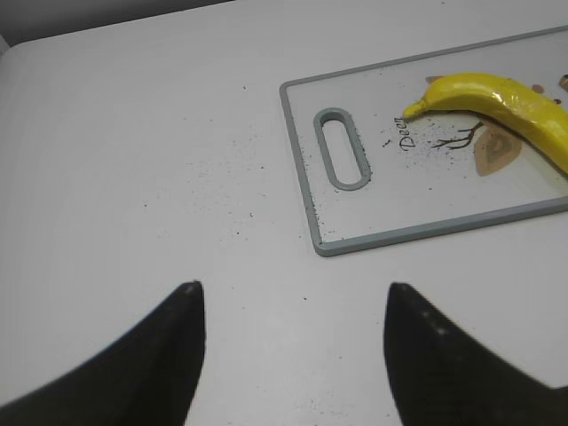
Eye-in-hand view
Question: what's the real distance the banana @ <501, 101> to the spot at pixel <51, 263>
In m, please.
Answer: 0.434 metres

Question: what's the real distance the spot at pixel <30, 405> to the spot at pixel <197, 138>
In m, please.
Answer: 0.419 metres

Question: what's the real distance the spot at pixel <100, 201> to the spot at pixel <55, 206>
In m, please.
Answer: 0.046 metres

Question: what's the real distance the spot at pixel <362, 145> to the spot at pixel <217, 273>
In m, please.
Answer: 0.185 metres

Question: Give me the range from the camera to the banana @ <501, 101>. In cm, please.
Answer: 40.1 centimetres

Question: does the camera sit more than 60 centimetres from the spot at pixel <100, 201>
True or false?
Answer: False

